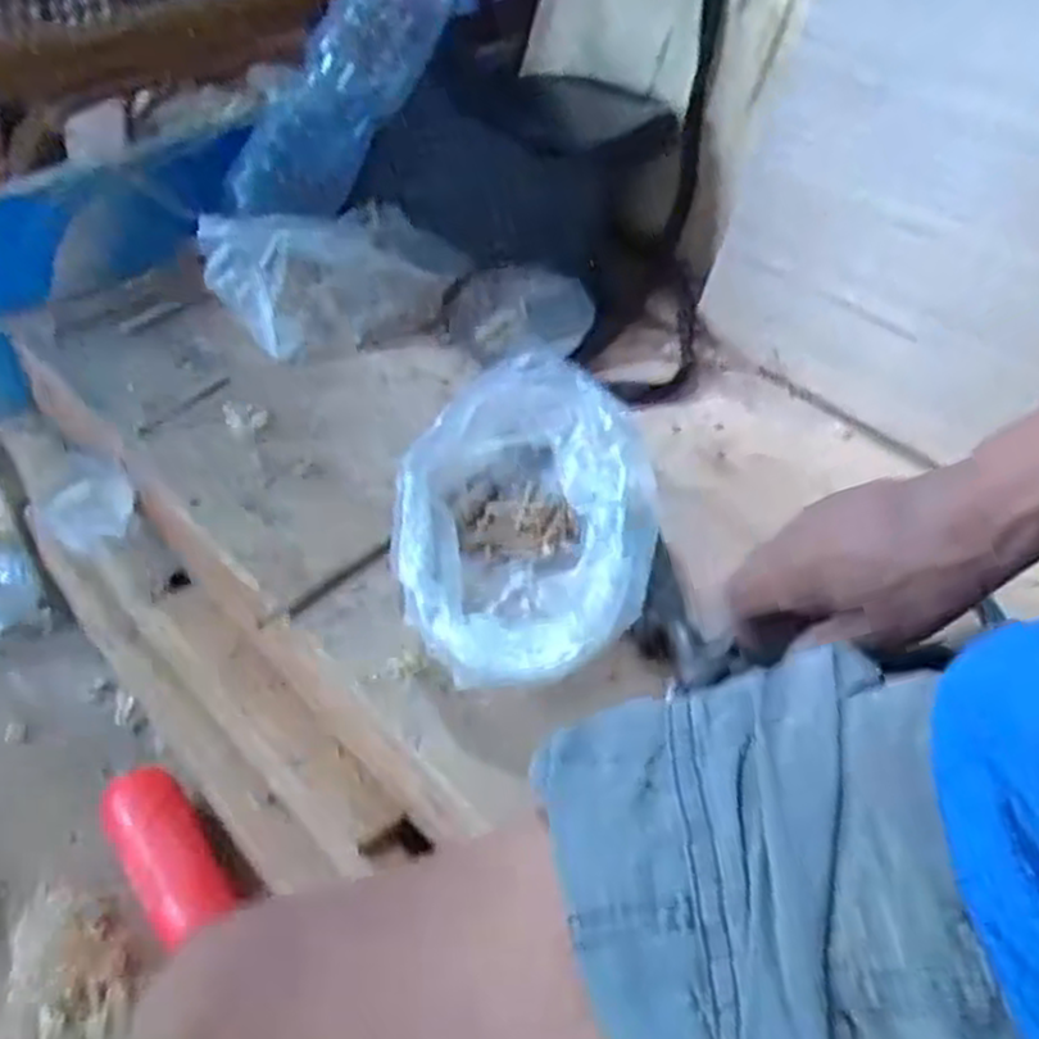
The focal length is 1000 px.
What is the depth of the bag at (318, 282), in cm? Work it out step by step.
Endpoints: (204, 284), (471, 266)
True size ≈ 18.1 cm
Size in the image = sqrt((471 - 204)^2 + (284 - 266)^2) = 268 px
Distance = focal length * true size / size in the image = 1000 * 18.1 / 268 = 67.5 cm
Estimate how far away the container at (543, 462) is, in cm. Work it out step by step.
Endpoints: (530, 351), (530, 685)
True size ≈ 17.0 cm
Size in the image = 685 - 351 = 334 px
Distance = focal length * true size / size in the image = 1000 * 17.0 / 334 = 50.9 cm
